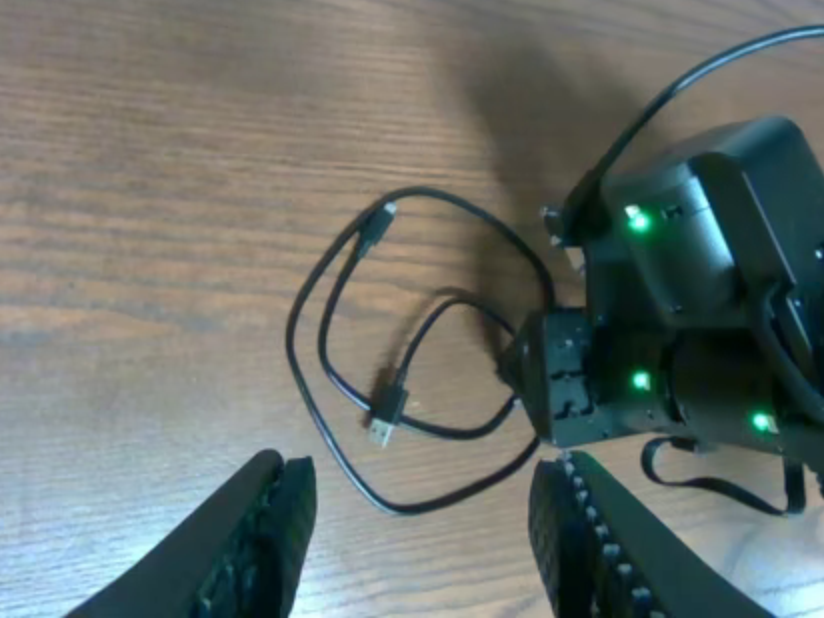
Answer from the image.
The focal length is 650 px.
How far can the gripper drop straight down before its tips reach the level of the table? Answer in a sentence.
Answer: I'd estimate 10.7 in.
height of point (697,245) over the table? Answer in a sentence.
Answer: Its height is 7.9 in.
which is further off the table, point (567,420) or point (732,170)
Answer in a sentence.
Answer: Point (732,170) is higher.
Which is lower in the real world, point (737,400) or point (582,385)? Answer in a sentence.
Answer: It's point (582,385).
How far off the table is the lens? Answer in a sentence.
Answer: The camera is at 14.3 in.
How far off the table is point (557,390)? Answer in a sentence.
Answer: Its height is 3.9 in.
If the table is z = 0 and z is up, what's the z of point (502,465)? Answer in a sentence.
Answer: It's 0.0 in up.
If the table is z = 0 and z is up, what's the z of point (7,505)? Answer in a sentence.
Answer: It's 0.0 in up.
